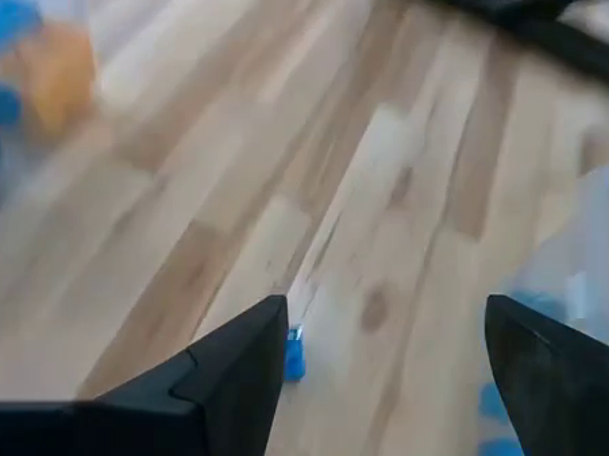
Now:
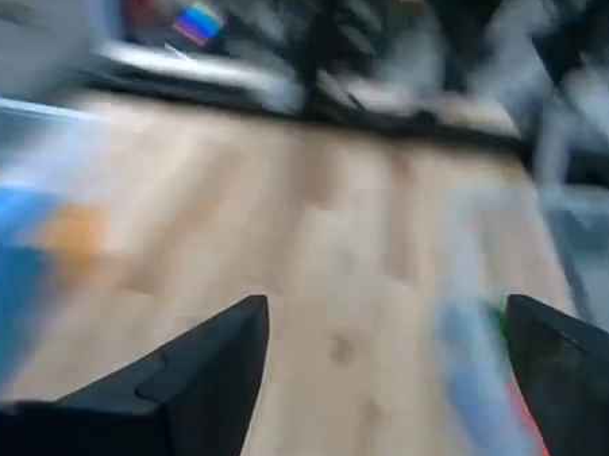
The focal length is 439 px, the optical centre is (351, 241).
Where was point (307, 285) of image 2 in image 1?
[348, 208]
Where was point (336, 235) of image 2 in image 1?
[398, 148]
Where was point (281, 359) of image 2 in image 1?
[298, 302]
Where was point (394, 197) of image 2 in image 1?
[481, 113]
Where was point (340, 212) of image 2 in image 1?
[410, 117]
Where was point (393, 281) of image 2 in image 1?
[454, 229]
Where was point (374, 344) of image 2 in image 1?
[414, 308]
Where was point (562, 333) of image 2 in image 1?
on the gripper
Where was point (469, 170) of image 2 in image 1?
[580, 98]
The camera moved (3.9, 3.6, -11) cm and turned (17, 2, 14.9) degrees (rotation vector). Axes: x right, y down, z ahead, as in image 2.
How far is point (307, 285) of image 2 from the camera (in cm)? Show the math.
In image 1: (348, 208)
Lens distortion: small
Corrected for the turn = (348, 208) rotated by (-17, -2, -14.9) degrees = (341, 342)
Disparity in y = 342 - 285 = 57 px
Pixels from centre = 342 - 241 = 101 px
Depth = (focal length * move down - pixels from centre * move ahead) / disparity = (439 * 3.6 - 101 * (-11)) / 57 = (1580.4 - (-1111)) / 57 = 2691.4 / 57 = 47.2 cm
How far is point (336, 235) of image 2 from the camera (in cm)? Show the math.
In image 1: (398, 148)
Lens distortion: small
Corrected for the turn = (398, 148) rotated by (-17, -2, -14.9) degrees = (374, 272)
Disparity in x = 374 - 336 = 38 px
Pixels from centre = 374 - 351 = 23 px
Depth = (focal length * move right - pixels from centre * move ahead) / disparity = (439 * 3.9 - 23 * (-11)) / 38 = (1712.1 - (-253)) / 38 = 1965.1 / 38 = 51.7 cm
